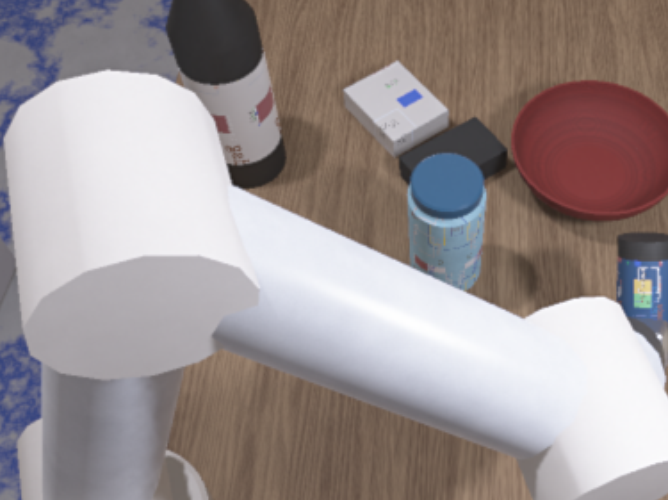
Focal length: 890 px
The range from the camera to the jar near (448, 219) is 725 mm.
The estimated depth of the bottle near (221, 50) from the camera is 762 mm.
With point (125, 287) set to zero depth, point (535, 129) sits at 528 mm.
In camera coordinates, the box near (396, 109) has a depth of 923 mm.
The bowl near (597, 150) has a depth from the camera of 900 mm.
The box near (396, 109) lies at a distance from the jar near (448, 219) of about 234 mm.
